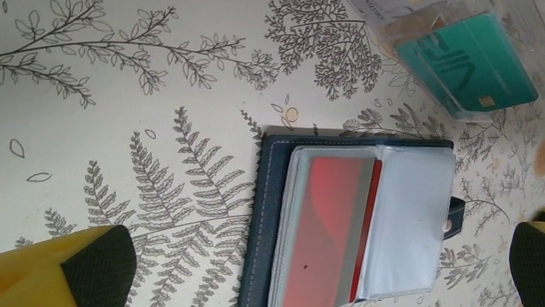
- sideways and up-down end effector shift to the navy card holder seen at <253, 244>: left: 3.1 centimeters, down: 7.1 centimeters
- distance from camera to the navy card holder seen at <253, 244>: 18.6 centimeters
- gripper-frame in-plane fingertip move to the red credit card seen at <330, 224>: right: 0.7 centimeters, down: 7.7 centimeters
